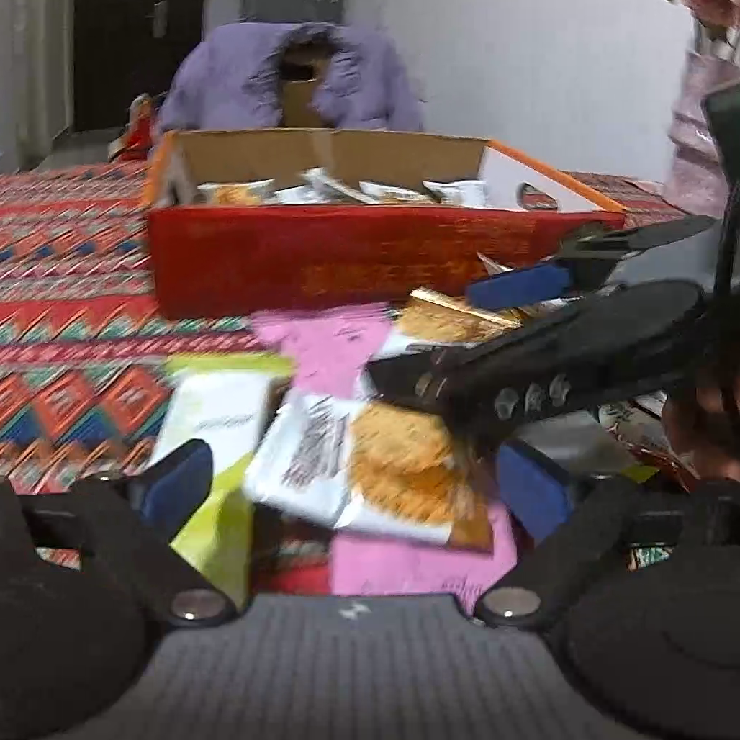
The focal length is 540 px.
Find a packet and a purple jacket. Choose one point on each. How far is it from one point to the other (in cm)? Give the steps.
Packet: pixel (335, 463), depth ≈ 17.7 cm
Purple jacket: pixel (227, 83), depth ≈ 111.8 cm
Gap in the image plane ≈ 64.3 cm
Depth gap = 111.8 − 17.7 = 94.1 cm
Straight-line distance = √(gap in the image plane² + depth gap²) = √(64.3² + 94.1²) = 114.0 cm
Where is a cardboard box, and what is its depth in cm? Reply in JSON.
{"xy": [219, 259], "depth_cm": 29.1}
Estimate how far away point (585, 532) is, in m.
0.075
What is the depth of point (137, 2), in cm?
368.9
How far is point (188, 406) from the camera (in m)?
0.211
